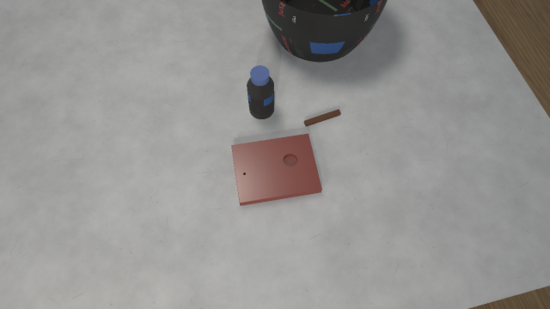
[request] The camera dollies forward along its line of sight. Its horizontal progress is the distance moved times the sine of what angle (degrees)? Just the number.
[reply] 26
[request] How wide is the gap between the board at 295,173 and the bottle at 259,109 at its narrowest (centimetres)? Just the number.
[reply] 4.8
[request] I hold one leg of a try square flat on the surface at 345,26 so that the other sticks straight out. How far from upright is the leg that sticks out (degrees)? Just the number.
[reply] 87
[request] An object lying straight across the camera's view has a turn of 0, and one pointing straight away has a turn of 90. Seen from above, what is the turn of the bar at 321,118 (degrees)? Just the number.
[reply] 21
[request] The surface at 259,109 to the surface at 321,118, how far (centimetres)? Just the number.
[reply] 11.0
